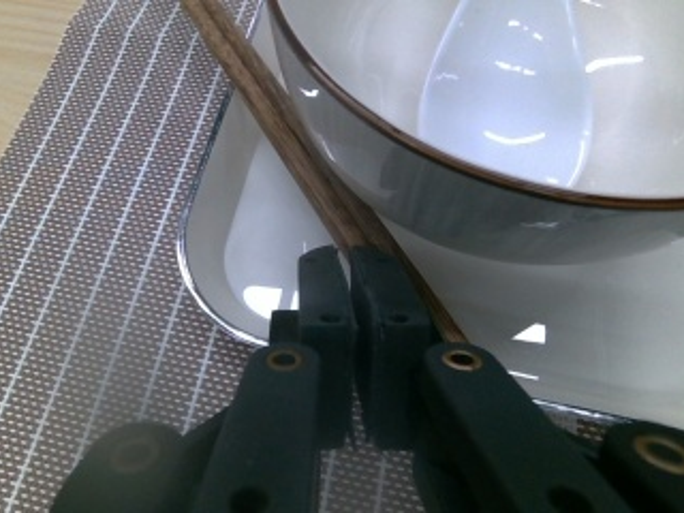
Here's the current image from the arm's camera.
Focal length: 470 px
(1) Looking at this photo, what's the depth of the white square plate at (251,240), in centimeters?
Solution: About 13.6 cm.
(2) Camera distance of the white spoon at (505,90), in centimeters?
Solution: About 12.1 cm.
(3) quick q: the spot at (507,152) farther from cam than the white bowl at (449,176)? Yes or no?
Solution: Yes.
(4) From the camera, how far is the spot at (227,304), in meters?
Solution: About 0.123 m.
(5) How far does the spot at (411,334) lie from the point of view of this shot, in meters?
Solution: About 0.075 m.
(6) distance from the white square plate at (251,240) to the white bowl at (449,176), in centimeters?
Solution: About 7.7 cm.
